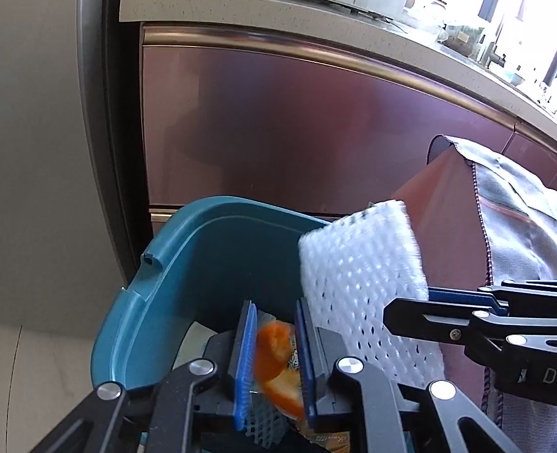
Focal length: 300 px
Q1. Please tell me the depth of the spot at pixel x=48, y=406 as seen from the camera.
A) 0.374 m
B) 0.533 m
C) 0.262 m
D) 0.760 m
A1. B) 0.533 m

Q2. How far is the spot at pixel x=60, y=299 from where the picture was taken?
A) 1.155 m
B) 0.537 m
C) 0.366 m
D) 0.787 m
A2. B) 0.537 m

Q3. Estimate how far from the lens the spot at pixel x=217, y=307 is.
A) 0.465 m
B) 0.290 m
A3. B) 0.290 m

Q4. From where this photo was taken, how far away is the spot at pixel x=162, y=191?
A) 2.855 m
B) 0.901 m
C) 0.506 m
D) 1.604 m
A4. C) 0.506 m

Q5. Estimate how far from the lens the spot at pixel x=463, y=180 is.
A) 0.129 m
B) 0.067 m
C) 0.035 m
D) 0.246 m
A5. D) 0.246 m

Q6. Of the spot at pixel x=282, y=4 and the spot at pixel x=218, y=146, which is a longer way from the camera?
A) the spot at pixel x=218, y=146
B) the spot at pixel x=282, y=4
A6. A) the spot at pixel x=218, y=146

